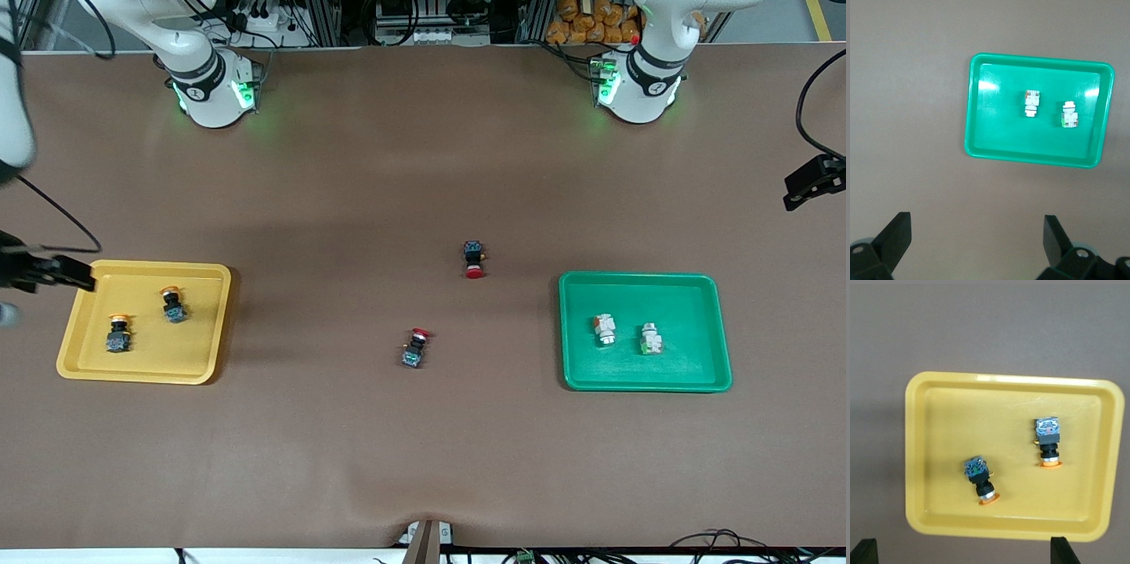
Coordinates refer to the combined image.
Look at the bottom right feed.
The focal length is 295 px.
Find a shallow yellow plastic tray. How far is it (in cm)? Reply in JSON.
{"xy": [917, 480], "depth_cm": 48.4}
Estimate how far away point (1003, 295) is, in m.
0.442
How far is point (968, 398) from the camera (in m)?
0.472
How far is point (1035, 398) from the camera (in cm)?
47.0
